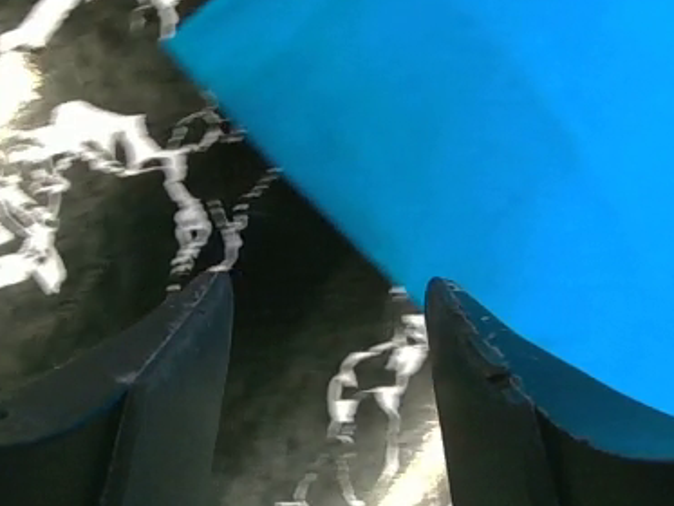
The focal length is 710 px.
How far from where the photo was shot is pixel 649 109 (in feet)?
0.62

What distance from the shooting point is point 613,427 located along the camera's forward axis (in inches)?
3.02

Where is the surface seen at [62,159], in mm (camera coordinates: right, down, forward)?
(-60, -20, 153)

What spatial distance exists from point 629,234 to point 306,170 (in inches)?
3.67

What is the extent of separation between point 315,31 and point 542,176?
0.231 feet

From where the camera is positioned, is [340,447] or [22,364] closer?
[22,364]

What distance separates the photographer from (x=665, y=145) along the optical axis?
192 millimetres

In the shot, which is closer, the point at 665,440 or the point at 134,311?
the point at 665,440

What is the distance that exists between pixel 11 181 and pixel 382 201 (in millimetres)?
84

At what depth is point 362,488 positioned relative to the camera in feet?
0.60

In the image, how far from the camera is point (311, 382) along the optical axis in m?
0.18

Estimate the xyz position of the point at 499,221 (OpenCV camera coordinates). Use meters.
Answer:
(0.042, -0.008, 0.182)

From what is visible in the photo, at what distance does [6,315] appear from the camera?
154 millimetres

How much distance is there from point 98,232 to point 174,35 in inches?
1.85

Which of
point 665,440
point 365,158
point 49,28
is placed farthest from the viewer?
point 365,158

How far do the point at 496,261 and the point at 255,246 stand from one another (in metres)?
0.06

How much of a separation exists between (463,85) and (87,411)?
0.413 feet

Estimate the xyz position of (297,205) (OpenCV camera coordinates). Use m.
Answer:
(-0.009, -0.012, 0.168)

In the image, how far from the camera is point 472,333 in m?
0.11

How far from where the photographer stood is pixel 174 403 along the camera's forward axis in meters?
0.10

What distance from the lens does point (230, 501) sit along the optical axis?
175 millimetres

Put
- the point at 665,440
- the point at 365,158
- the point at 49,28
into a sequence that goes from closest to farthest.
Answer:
the point at 665,440 < the point at 49,28 < the point at 365,158

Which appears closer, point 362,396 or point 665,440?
point 665,440
